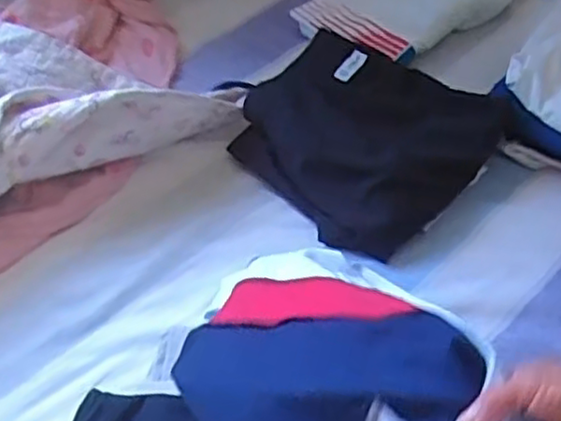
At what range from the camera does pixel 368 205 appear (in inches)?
29.32

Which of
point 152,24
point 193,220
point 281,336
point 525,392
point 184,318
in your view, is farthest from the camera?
point 152,24

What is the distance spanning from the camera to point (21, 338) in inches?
27.97

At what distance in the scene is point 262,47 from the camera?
103.4 centimetres

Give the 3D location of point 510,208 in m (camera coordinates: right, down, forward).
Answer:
(0.263, -0.003, 0.772)

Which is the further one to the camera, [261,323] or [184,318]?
[184,318]

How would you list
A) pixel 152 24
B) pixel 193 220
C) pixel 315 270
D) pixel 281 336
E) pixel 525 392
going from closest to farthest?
pixel 525 392 → pixel 281 336 → pixel 315 270 → pixel 193 220 → pixel 152 24

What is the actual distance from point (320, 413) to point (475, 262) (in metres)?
0.321

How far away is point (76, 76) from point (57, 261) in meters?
0.259

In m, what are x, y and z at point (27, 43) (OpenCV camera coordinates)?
(-0.310, -0.206, 0.898)

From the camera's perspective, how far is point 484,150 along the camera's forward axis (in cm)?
79.1

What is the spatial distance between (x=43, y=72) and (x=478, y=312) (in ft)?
1.944

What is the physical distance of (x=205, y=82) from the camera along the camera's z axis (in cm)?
99.1

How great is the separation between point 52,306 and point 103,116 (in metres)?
0.209

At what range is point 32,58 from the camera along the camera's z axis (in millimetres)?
889

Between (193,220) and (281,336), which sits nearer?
(281,336)

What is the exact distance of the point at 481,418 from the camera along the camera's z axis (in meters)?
0.433

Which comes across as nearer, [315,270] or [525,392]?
[525,392]

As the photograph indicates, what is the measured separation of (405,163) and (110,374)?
1.219 feet

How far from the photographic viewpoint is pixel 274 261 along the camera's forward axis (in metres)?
0.679

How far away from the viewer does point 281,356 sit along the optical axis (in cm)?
51.6

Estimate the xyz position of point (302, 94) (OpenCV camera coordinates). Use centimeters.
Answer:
(2.7, -13.5, 82.0)

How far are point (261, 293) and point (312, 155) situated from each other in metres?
0.232
